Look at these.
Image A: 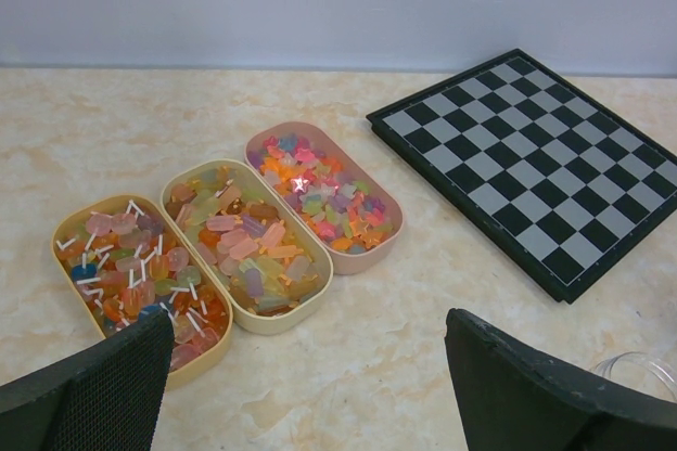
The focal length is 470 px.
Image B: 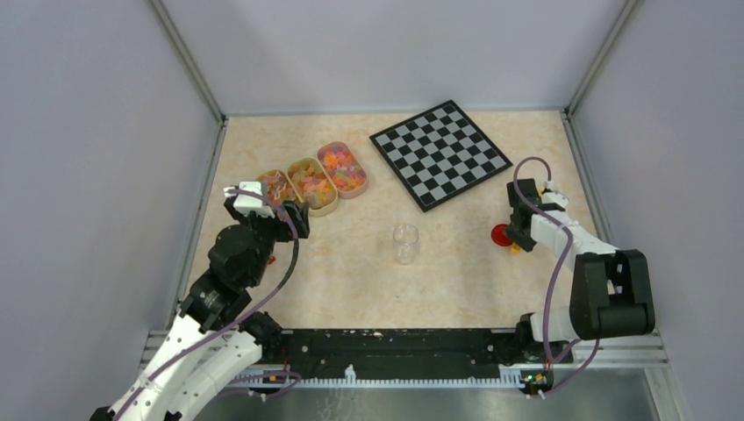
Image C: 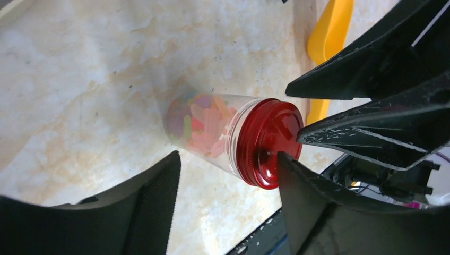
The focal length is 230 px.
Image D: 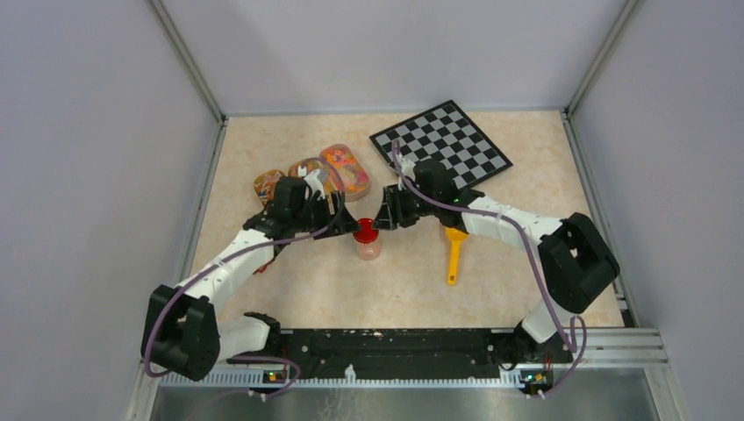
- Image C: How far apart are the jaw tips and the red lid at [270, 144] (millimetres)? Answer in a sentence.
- The red lid at [270, 144] lies roughly 29 millimetres from the fingertips.
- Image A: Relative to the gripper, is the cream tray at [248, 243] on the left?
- Yes
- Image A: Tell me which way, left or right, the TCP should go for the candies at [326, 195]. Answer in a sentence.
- To grasp the candies at [326, 195], the jaws have to slide right.
